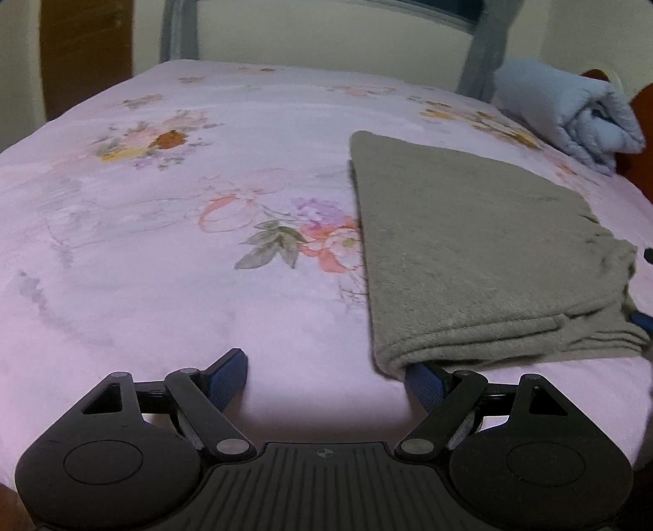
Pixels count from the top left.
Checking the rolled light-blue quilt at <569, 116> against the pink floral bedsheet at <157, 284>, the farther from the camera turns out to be the rolled light-blue quilt.
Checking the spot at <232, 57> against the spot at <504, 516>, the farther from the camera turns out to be the spot at <232, 57>.
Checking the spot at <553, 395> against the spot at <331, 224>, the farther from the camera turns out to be the spot at <331, 224>.
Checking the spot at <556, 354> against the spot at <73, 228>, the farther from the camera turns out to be the spot at <73, 228>.
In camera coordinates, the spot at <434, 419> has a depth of 7.2cm.
